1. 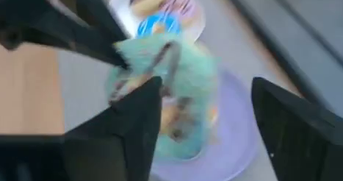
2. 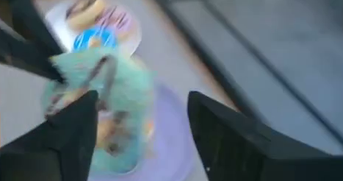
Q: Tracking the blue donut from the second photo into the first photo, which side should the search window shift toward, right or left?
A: right
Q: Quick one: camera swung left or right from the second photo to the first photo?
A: left
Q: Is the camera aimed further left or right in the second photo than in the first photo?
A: right
